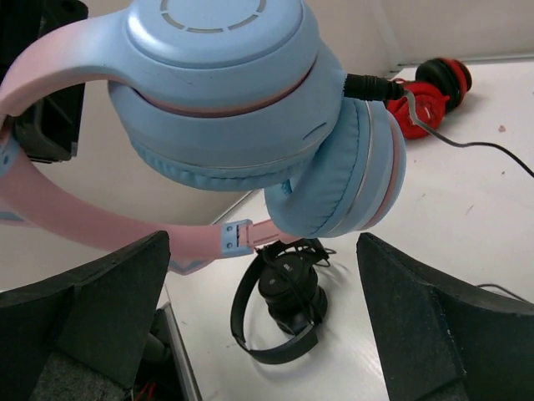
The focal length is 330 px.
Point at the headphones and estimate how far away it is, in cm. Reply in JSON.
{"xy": [284, 273], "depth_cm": 36.5}
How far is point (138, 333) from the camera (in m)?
0.118
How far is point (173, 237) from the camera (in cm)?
23.7
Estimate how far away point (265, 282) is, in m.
0.380
